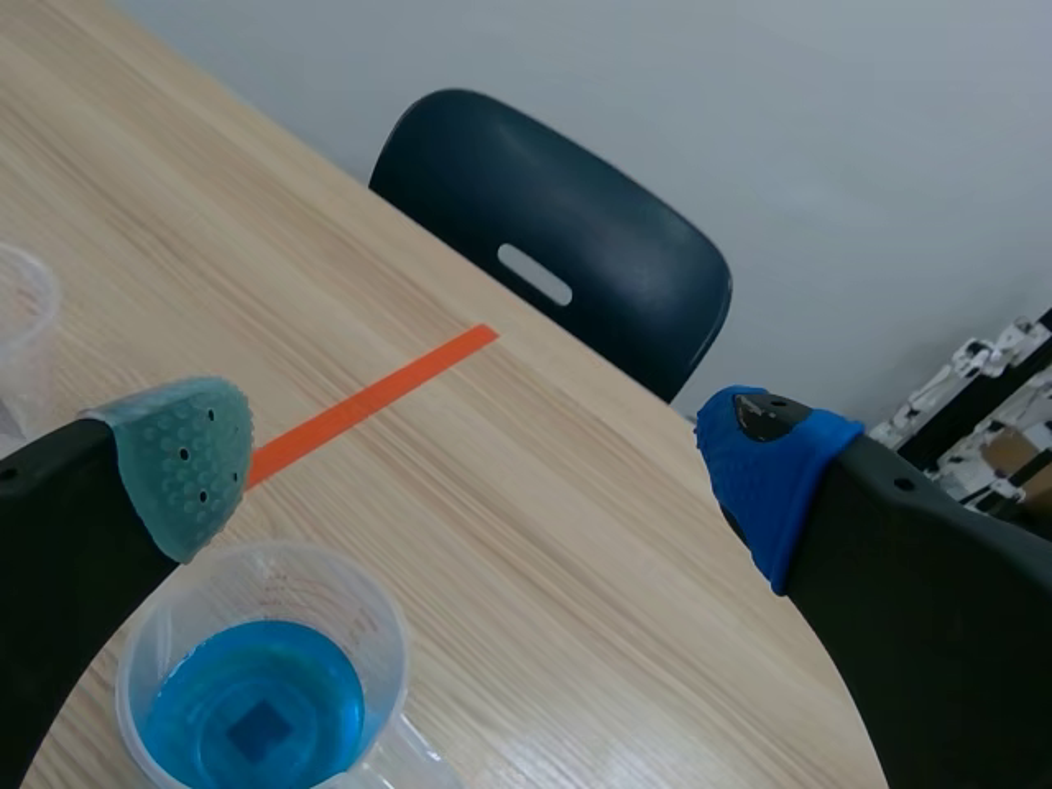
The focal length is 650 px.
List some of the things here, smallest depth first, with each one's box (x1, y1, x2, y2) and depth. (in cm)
1. clear plastic measuring cup: [115, 542, 462, 789]; 25.8 cm
2. clear plastic measuring cup: [0, 243, 59, 457]; 30.9 cm
3. orange tape strip: [248, 325, 498, 488]; 38.5 cm
4. dark blue chair: [370, 90, 731, 401]; 65.9 cm

